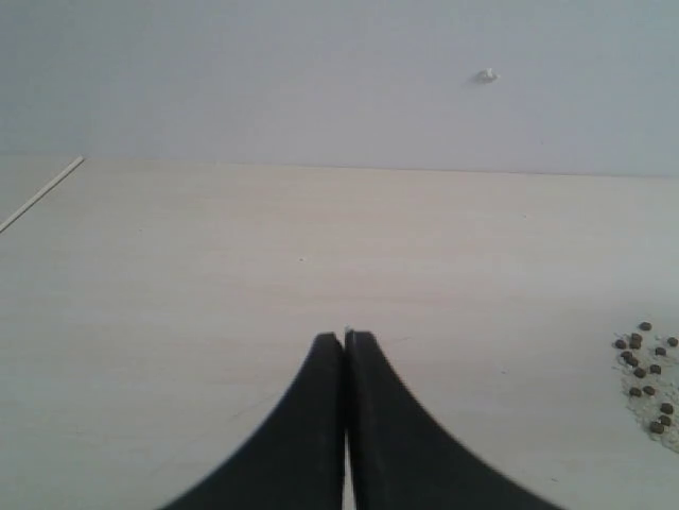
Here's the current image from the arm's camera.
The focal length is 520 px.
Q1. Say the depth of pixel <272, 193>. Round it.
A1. 65 cm.

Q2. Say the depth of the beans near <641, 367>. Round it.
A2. 40 cm.

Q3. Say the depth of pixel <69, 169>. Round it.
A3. 71 cm.

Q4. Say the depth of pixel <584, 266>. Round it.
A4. 51 cm.

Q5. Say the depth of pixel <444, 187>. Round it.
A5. 66 cm.

